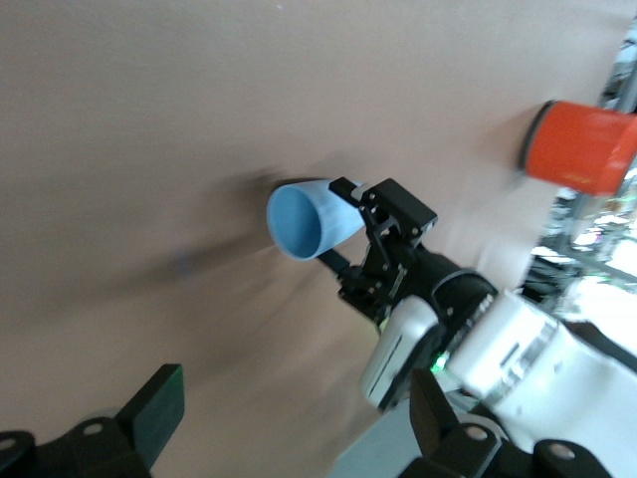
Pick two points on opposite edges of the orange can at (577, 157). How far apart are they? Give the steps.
Actual size: about 17.5 cm
Edges: (571, 188), (589, 106)
Apparent size = sqrt((589 - 571)^2 + (188 - 106)^2) = 84 px
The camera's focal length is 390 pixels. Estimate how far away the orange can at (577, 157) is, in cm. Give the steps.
Depth = focal length * actual size / apparent size = 390 * 17.5 / 84 = 81.2 cm
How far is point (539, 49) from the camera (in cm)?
72.3
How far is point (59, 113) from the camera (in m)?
0.244
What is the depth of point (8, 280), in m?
0.263
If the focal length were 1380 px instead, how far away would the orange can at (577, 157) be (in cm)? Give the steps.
Depth = focal length * actual size / apparent size = 1380 * 17.5 / 84 = 287.5 cm
